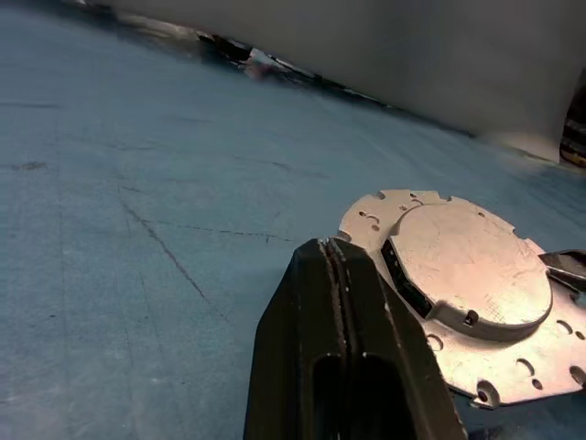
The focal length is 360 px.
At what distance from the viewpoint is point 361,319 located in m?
0.065

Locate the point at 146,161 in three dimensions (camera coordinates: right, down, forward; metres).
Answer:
(-0.082, -0.034, 0.201)

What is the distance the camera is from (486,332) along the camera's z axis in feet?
0.298

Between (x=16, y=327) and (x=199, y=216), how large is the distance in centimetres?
8.8

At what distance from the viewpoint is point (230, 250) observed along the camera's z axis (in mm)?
164

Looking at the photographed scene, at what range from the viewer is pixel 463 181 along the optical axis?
16.78 inches

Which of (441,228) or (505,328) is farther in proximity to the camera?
(441,228)

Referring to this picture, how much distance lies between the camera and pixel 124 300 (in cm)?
12.2

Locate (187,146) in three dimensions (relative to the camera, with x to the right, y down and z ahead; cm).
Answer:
(-6.9, -5.0, 23.4)

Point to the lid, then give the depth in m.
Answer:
[469, 269], 0.104 m

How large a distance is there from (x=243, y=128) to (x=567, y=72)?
0.842 metres

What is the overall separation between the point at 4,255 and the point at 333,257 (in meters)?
0.112

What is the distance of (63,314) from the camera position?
11.0 cm

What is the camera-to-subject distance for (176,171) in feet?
0.667

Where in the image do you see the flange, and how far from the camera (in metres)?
(385, 212), 0.129 metres

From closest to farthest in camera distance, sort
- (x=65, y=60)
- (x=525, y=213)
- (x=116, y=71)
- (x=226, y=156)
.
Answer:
1. (x=226, y=156)
2. (x=65, y=60)
3. (x=116, y=71)
4. (x=525, y=213)

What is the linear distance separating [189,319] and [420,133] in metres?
0.526

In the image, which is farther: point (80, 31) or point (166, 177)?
point (80, 31)

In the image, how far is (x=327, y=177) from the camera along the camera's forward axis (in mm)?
278
